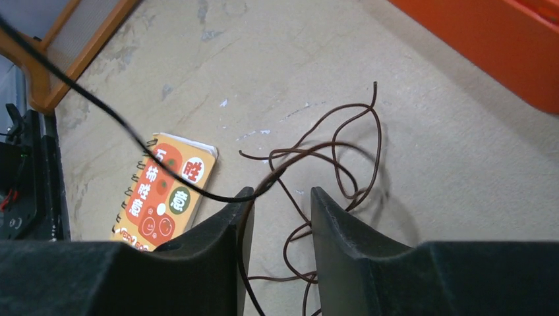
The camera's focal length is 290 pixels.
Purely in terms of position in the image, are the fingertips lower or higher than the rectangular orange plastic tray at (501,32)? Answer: lower
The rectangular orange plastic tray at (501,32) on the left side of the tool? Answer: nope
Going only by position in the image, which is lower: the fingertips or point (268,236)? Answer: point (268,236)
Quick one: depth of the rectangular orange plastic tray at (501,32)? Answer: 0.122 meters
